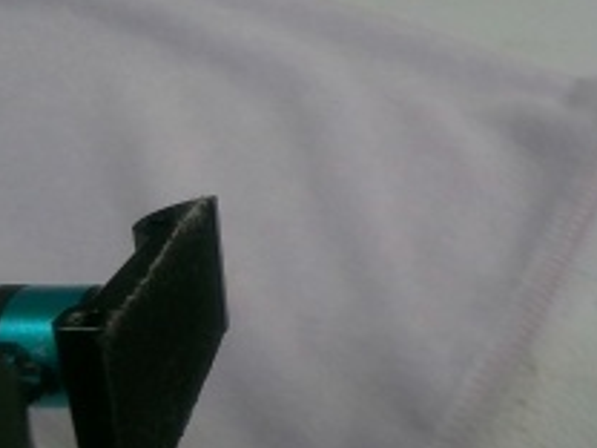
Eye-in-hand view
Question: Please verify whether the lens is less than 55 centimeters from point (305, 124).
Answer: yes

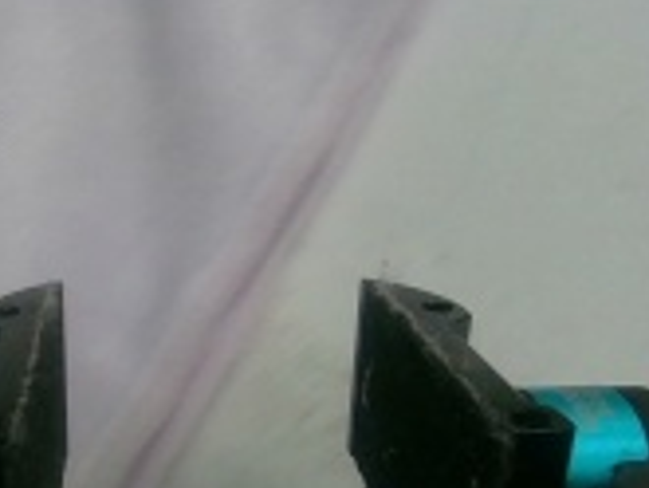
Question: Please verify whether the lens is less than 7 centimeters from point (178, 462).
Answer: no

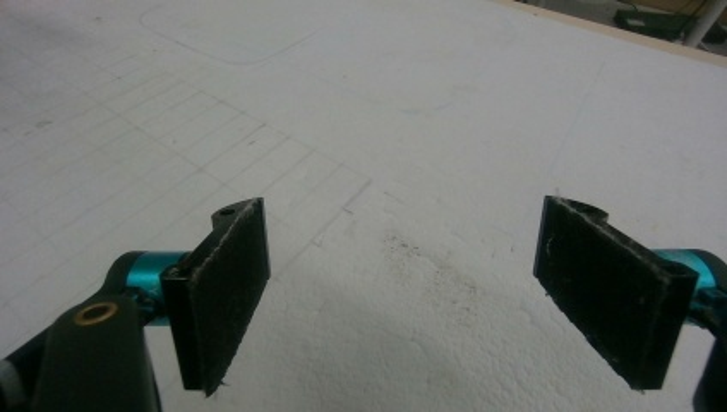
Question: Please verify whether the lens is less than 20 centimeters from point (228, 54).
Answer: no

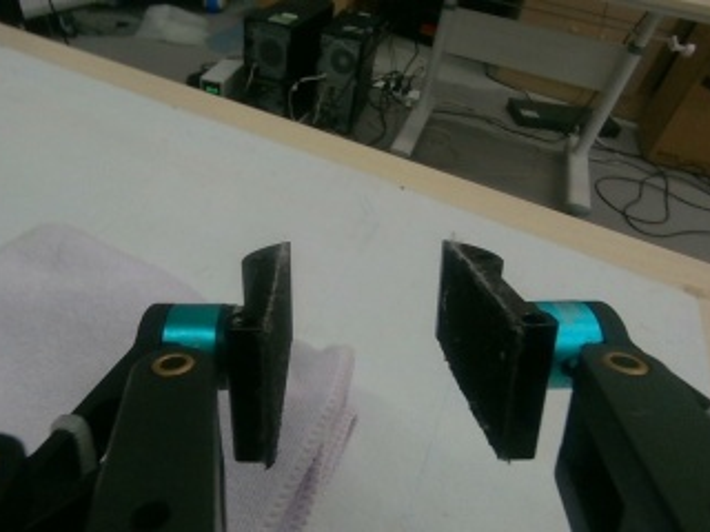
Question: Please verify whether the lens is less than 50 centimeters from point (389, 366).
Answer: yes

